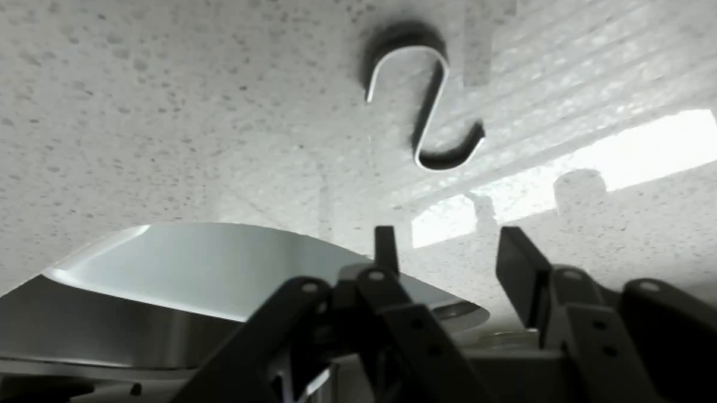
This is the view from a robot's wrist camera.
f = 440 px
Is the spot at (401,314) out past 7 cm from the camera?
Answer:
Yes
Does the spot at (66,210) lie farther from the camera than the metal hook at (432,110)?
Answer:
Yes
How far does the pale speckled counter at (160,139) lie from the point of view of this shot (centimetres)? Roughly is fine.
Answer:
17 cm
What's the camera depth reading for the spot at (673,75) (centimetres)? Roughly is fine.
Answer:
14 cm
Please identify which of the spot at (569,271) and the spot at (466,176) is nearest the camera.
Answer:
The spot at (569,271)
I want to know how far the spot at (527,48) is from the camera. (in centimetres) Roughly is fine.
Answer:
13 cm
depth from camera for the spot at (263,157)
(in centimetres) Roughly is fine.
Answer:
18 cm
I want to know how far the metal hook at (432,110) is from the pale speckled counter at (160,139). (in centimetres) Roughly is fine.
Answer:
10 cm
